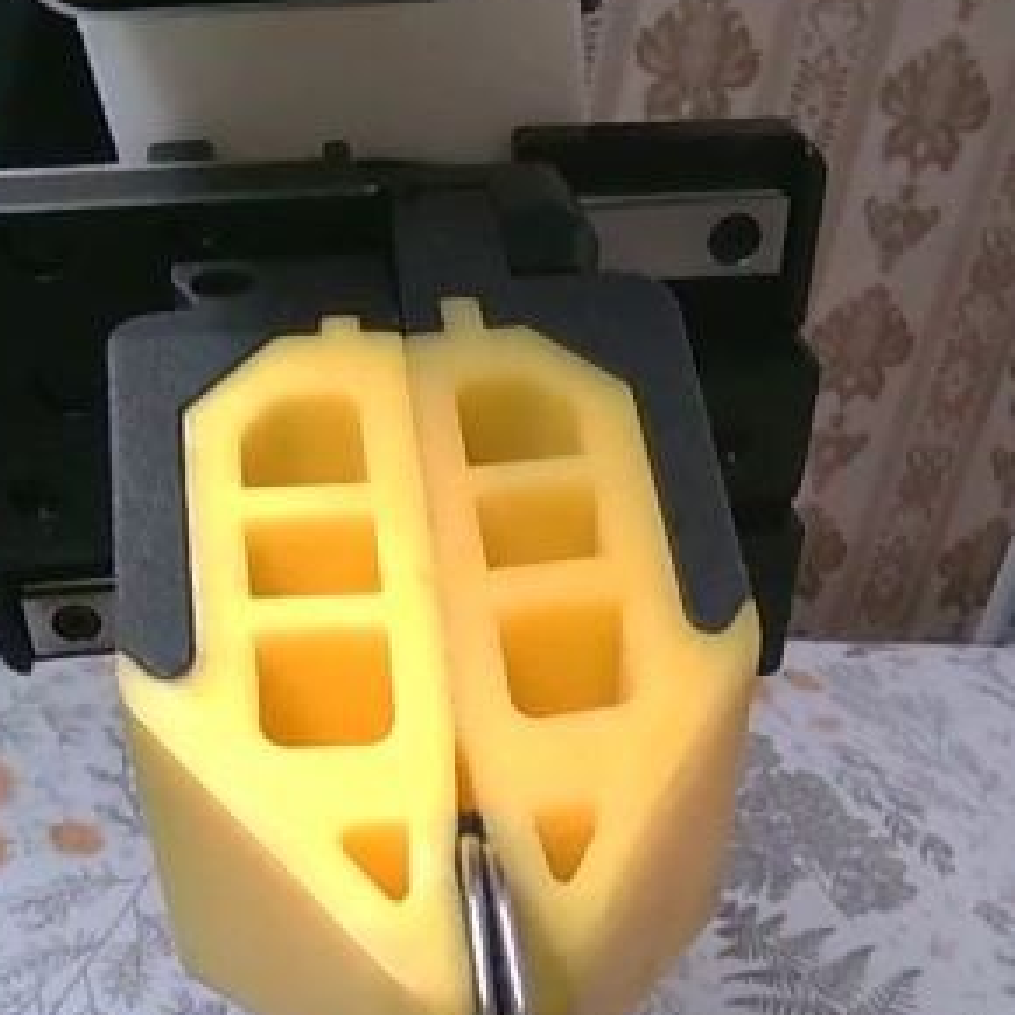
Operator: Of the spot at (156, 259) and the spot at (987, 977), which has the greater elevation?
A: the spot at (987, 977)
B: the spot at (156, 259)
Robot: B
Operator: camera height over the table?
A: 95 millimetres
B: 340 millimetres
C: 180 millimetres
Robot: B
